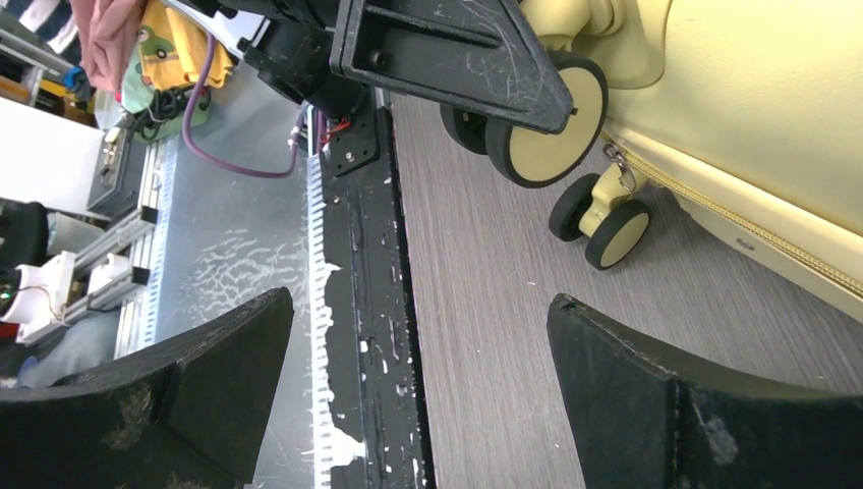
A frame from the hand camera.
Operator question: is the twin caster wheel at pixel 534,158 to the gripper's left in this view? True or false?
False.
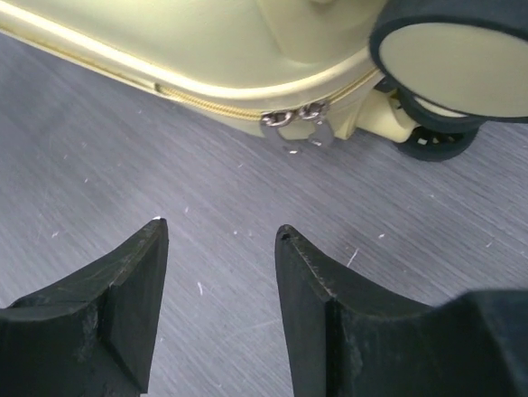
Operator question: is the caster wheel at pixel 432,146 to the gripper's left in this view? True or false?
False.
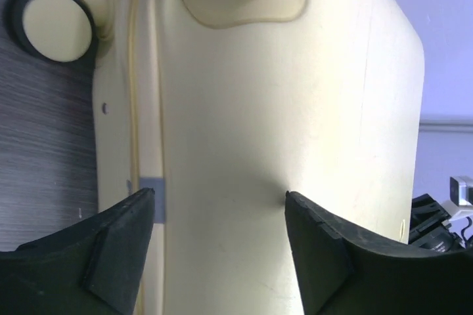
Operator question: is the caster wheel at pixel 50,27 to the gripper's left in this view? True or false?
True.
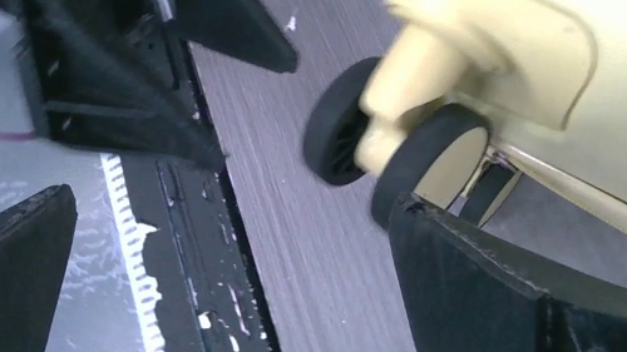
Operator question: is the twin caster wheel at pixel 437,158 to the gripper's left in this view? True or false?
False.
